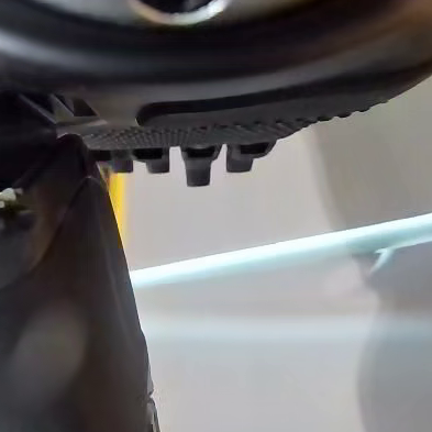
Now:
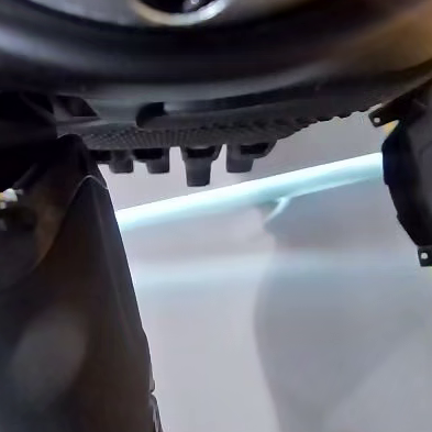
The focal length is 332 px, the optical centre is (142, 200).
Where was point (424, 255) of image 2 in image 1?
out of view
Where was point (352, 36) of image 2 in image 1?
on the gripper
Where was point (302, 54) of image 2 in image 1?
on the gripper
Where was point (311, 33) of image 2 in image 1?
on the gripper
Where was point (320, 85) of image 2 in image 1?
on the gripper
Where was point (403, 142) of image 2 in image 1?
out of view
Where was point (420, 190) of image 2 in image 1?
out of view
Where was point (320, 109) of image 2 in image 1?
on the gripper
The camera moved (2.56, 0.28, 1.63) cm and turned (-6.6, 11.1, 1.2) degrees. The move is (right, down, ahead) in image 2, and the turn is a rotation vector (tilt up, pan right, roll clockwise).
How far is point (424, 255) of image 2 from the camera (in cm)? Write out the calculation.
In image 1: out of view, so can't triangulate
Depth ≈ 16.7 cm
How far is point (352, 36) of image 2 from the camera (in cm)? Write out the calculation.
In image 1: it moves with the camera, so can't triangulate
Depth ≈ 5.3 cm
